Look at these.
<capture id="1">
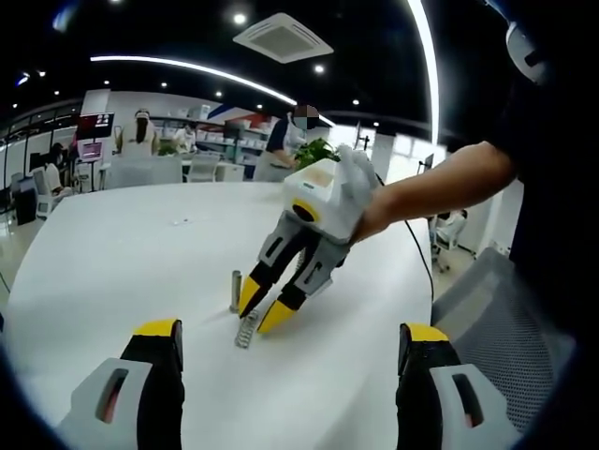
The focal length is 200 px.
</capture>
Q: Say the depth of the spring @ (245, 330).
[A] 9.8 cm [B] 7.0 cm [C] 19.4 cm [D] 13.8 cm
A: C
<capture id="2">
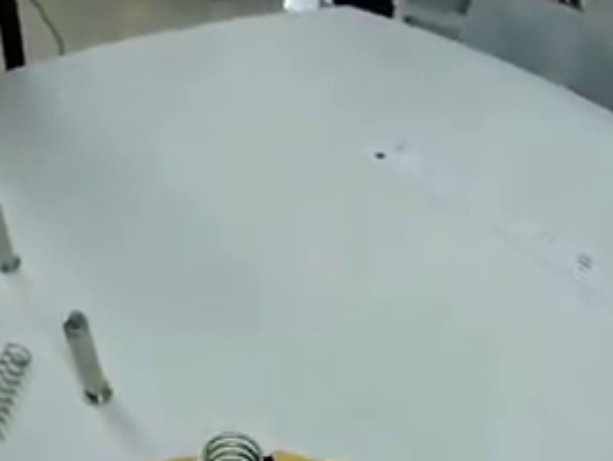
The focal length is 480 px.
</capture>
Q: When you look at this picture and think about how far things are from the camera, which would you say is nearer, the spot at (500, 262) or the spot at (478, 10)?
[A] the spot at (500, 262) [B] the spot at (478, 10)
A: A
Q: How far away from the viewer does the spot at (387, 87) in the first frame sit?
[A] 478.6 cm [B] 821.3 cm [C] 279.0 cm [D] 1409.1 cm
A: C
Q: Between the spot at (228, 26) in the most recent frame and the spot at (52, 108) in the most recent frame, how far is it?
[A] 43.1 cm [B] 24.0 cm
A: A
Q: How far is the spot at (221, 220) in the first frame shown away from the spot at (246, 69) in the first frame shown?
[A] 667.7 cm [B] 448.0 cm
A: B
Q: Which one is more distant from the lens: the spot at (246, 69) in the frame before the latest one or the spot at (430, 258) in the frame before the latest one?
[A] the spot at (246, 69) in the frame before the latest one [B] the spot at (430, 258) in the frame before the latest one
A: A
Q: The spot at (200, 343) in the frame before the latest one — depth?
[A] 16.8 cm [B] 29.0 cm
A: A
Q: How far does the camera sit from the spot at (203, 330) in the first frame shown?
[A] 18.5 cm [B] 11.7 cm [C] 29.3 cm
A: A
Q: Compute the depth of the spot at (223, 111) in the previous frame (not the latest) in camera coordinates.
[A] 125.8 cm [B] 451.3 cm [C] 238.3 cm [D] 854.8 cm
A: B
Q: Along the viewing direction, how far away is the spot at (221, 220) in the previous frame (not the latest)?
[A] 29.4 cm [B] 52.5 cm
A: B
